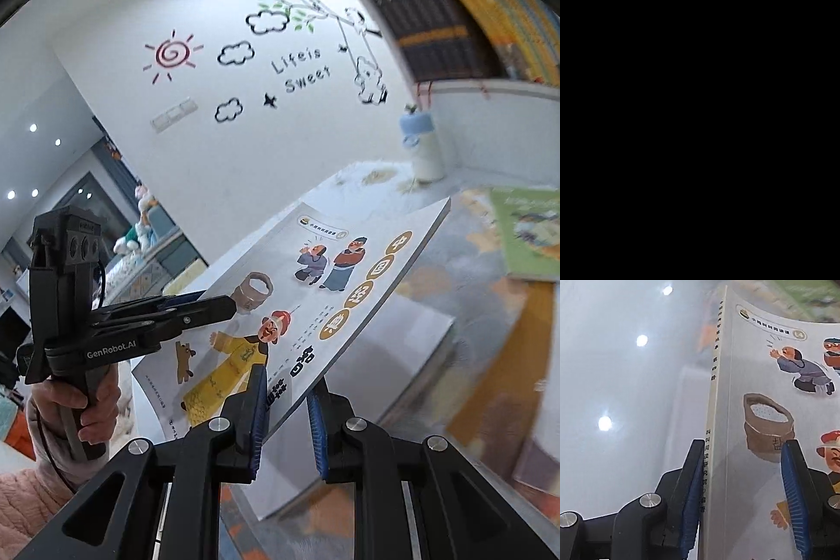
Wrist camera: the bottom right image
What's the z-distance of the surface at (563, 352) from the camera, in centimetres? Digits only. 30.1
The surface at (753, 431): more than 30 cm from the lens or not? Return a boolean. False
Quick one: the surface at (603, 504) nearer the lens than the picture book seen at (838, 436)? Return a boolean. False
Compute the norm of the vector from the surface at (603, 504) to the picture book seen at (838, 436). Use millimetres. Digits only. 180
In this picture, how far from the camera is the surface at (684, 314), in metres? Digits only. 0.369
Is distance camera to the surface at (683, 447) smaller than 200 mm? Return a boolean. False
